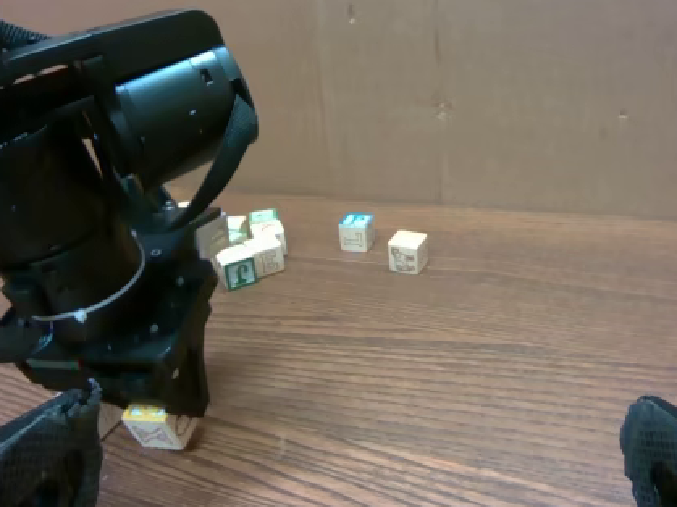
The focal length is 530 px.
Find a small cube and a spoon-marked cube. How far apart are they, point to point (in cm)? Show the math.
Small cube: at (407, 244), depth ≈ 49.2 cm
Spoon-marked cube: at (160, 430), depth ≈ 30.4 cm
Gap across the image ≈ 18.7 cm
Depth gap = 49.2 − 30.4 = 18.8 cm
Total distance = √(gap across the image² + depth gap²) = √(18.7² + 18.8²) = 26.5 cm
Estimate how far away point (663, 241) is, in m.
0.523
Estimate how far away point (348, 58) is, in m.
0.617
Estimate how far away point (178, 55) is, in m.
0.220
